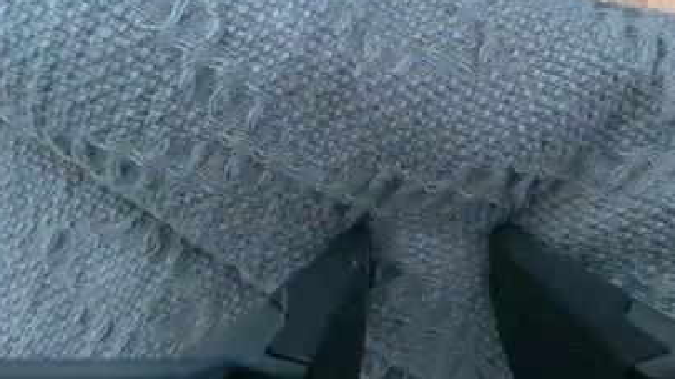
Operator: distance camera the towel located at <433, 261>
(in inches) A rough figure will do.
Robot: Depth: 4 in.
